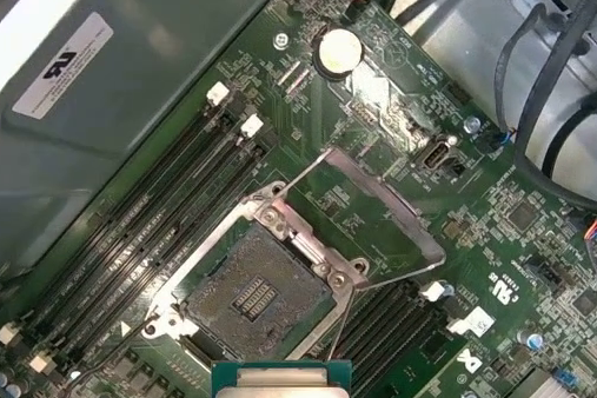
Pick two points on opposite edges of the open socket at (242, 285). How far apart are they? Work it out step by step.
True size ≈ 7.0 cm
Edges: (200, 246), (300, 341)
Size in the image = sqrt((300 - 200)^2 + (341 - 246)^2) = 138 px
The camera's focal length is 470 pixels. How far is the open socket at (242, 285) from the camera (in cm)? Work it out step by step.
Distance from the camera = focal length * true size / size in the image = 470 * 7.0 / 138 = 23.8 cm
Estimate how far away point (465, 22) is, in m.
0.24
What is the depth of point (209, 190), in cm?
22.7
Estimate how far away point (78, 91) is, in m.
0.13
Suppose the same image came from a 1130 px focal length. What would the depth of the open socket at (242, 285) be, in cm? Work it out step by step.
Distance from the camera = focal length * true size / size in the image = 1130 * 7.0 / 138 = 57.3 cm
